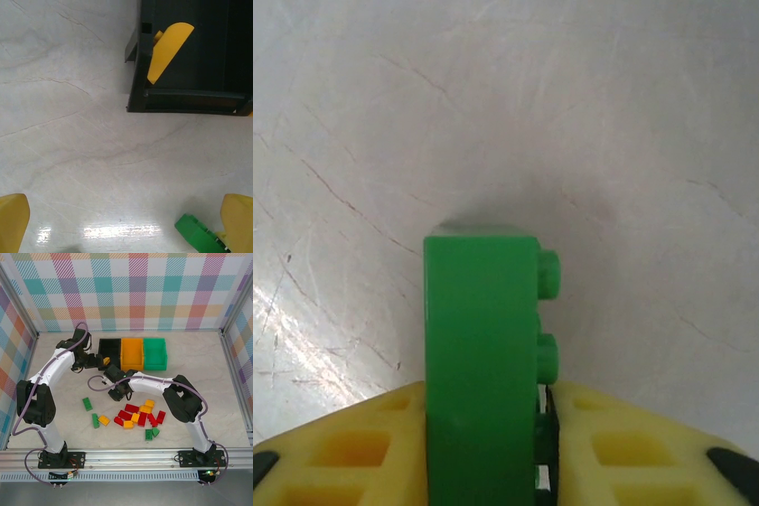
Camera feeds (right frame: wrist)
| fingertips to the green lego near column 480, row 327 | 3 cm |
